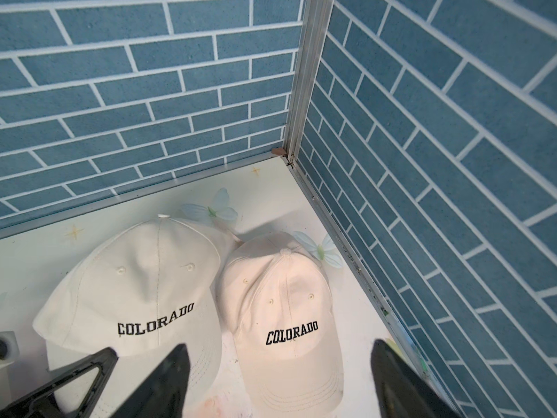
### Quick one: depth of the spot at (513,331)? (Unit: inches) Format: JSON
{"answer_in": 11.7}

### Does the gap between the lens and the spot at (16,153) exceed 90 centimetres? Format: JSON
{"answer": false}

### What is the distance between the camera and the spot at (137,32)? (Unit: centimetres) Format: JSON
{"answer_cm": 33.2}

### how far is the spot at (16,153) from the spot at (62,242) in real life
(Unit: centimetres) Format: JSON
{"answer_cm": 15.6}

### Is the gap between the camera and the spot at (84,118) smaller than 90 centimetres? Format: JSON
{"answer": true}

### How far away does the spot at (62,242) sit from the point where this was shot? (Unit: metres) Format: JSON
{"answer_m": 0.436}

